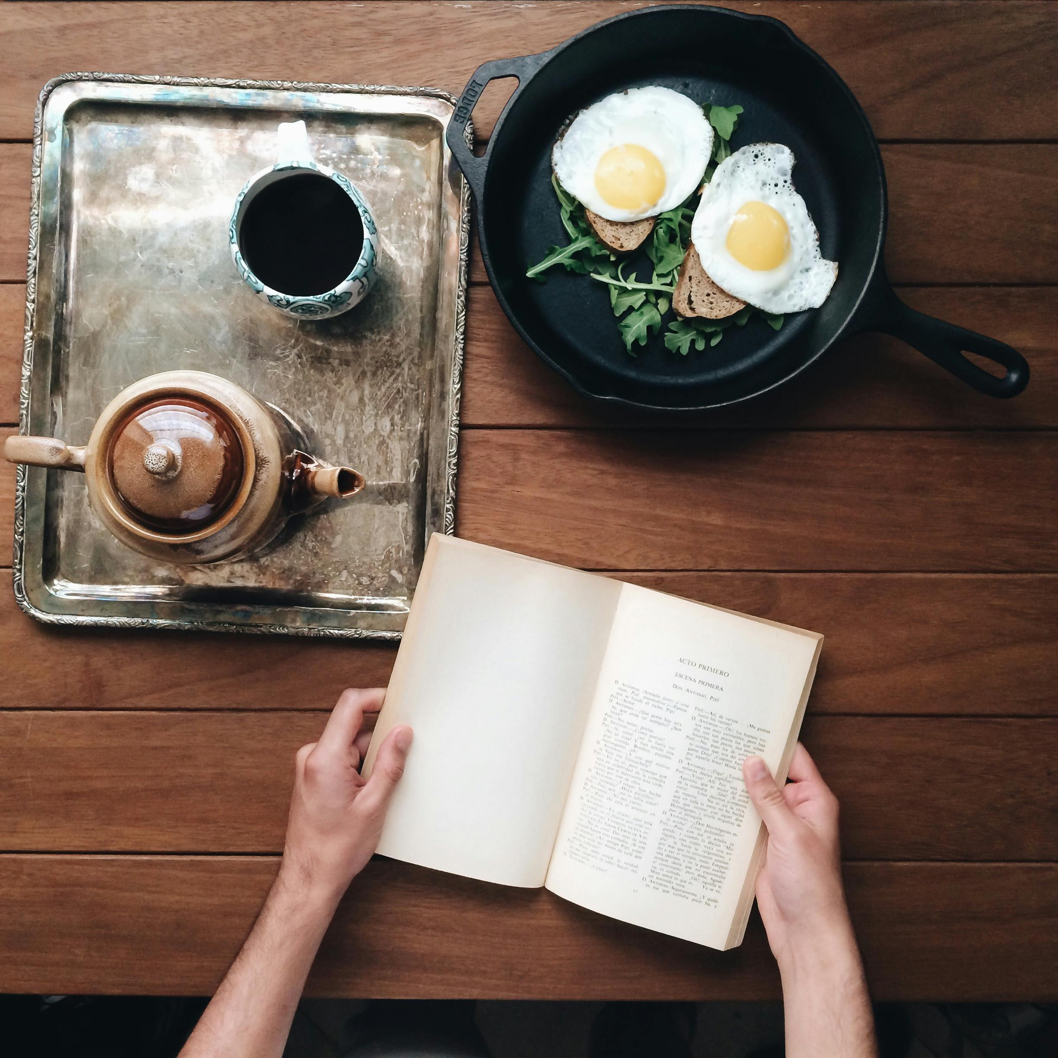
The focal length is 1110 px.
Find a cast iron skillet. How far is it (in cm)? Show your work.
Location: (769, 116)
Edge pixels: (460, 103), (1027, 365)
Size in the image = √((1027 − 460)² + (365 − 103)²) = 625 px
Physical size ≈ 44.4 cm
Distance from the camera = focal length × physical size / size in the image = 1110 × 44.4 / 625 = 78.9 cm
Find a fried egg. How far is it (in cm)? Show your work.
Location: (761, 234)
Edge pixels: (731, 156), (792, 310)
Size in the image = √((792 − 731)² + (310 − 156)²) = 166 px
Physical size ≈ 11.6 cm
Distance from the camera = focal length × physical size / size in the image = 1110 × 11.6 / 166 = 77.6 cm
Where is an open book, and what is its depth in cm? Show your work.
Location: (589, 737)
Edge pixels: (399, 657), (757, 816)
Size in the image = √((757 − 399)² + (816 − 657)²) = 392 px
Physical size ≈ 27.2 cm
Distance from the camera = focal length × physical size / size in the image = 1110 × 27.2 / 392 = 77.0 cm
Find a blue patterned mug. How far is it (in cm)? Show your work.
Location: (304, 234)
Edge pixels: (278, 128), (327, 317)
Size in the image = √((327 − 278)² + (317 − 128)²) = 195 px
Physical size ≈ 12.6 cm
Distance from the camera = focal length × physical size / size in the image = 1110 × 12.6 / 195 = 71.7 cm
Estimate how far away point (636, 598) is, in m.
0.766
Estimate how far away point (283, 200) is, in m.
0.719
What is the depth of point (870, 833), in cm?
79.7
